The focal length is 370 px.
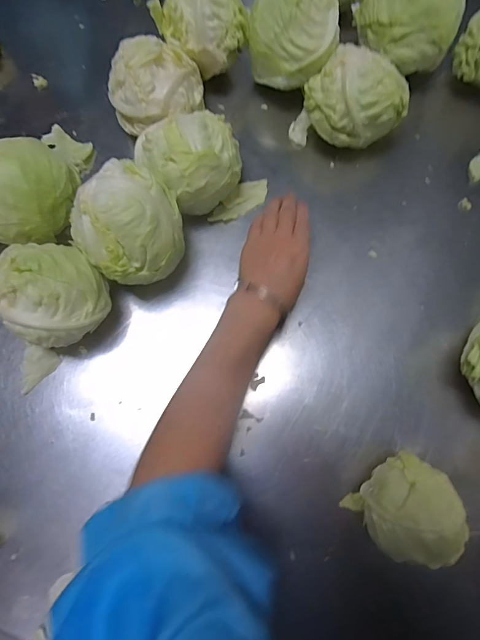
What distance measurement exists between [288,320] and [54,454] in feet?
1.007

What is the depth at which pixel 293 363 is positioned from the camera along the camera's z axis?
43.7 cm

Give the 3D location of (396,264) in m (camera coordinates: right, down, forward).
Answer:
(0.199, -0.070, 0.463)

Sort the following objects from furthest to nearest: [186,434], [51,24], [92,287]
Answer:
[51,24] → [92,287] → [186,434]

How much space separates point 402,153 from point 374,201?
85 millimetres

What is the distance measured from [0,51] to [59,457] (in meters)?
0.584

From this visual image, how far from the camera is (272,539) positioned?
1.266 ft

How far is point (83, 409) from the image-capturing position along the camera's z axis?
41.7cm

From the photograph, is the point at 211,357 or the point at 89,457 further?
the point at 89,457

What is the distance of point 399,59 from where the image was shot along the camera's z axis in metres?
0.483

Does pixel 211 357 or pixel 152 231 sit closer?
pixel 211 357

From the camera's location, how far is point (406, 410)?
0.418 metres

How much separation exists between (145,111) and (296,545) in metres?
0.522

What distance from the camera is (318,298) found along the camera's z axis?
45.6 centimetres

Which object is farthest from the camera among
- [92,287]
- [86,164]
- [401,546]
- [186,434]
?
[86,164]

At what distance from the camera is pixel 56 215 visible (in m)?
0.410

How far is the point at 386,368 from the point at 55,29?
0.680 meters

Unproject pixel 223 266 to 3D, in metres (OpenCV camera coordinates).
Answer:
(-0.021, -0.069, 0.466)

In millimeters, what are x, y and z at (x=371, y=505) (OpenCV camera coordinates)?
(122, 173, 341)

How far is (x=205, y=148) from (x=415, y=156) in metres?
0.303

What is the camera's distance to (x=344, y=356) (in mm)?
437

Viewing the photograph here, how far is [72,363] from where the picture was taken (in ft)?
1.416

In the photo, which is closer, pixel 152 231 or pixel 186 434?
pixel 186 434
